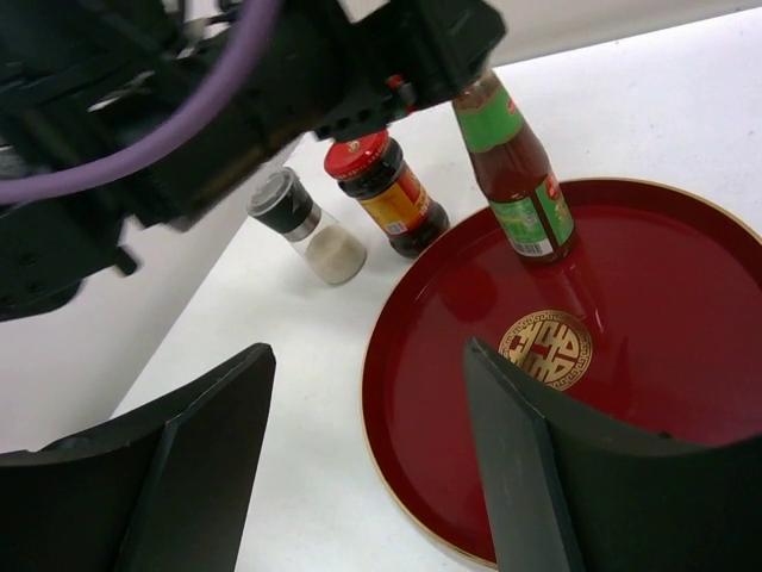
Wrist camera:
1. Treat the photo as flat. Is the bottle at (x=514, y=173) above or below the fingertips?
above
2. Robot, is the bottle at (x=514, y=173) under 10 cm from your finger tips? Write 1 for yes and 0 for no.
0
